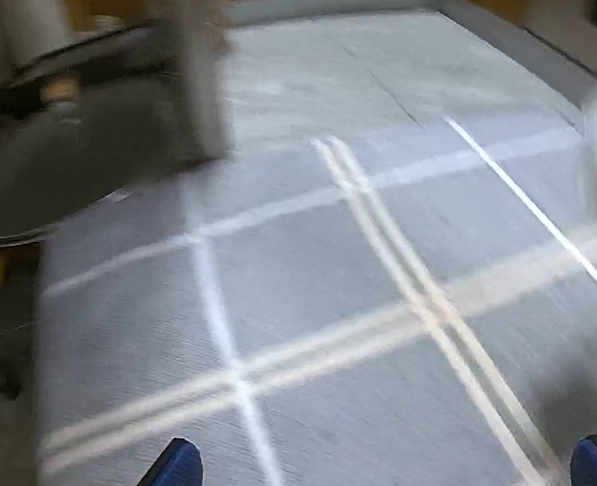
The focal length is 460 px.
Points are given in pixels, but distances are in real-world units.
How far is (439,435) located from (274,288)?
0.134m

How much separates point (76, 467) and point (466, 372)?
225mm

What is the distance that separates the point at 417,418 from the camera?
0.722 ft

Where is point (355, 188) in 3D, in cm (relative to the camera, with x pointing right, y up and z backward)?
(4.3, 4.3, -35.8)

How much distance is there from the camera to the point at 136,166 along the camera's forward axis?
0.412 m

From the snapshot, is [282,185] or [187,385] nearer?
[187,385]

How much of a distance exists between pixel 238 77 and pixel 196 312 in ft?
3.029

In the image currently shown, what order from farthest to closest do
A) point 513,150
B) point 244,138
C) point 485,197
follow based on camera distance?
point 244,138 → point 513,150 → point 485,197

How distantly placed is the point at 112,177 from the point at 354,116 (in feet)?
1.967

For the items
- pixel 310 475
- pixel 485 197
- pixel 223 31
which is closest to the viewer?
pixel 310 475

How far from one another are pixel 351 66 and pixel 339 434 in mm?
1035

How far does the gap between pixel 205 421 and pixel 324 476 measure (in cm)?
7.0

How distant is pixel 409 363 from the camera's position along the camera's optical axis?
0.801 feet

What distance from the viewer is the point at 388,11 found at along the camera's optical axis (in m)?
1.445

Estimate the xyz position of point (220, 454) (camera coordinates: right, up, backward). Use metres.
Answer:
(-0.042, -0.103, -0.214)

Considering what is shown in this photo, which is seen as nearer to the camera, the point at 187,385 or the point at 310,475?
the point at 310,475

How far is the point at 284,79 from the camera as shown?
105.5 centimetres

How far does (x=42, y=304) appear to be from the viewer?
301 millimetres

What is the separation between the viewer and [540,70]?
1.041 metres

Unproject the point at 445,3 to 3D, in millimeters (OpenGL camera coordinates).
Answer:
(463, 857, -1407)

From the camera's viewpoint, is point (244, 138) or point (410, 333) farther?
point (244, 138)

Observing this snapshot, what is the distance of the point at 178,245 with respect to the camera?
1.067 feet

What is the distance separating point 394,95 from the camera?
96.8cm
